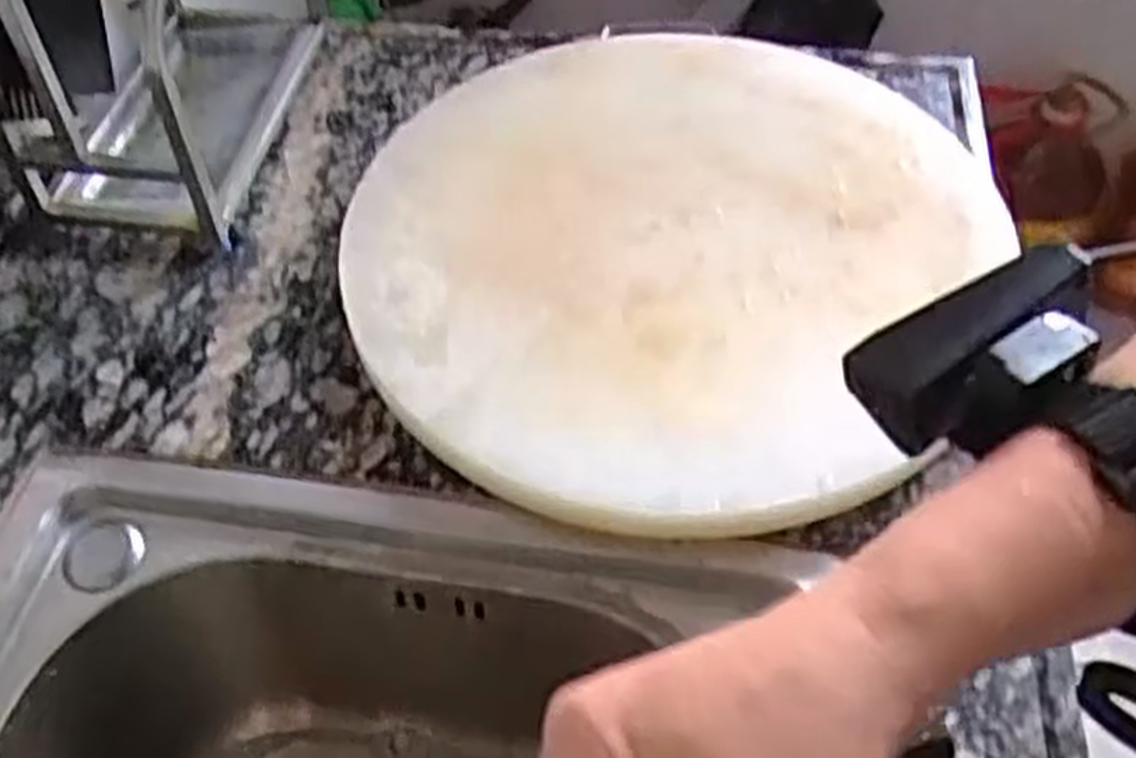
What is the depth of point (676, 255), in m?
0.62
